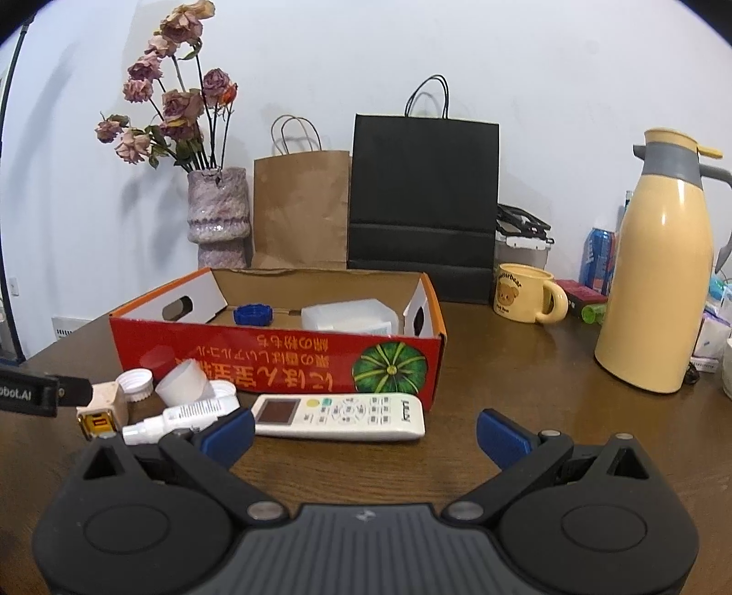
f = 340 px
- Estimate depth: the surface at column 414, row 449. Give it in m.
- Around 0.236 metres.
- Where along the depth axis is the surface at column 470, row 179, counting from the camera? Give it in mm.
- Approximately 508 millimetres.
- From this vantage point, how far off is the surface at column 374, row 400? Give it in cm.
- About 25.5 centimetres from the camera.
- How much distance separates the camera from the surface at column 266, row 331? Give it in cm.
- 25.8 centimetres.
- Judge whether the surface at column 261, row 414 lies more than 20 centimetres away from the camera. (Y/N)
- Y.
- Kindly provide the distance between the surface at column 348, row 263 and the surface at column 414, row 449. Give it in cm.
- Estimated: 40.9 centimetres.
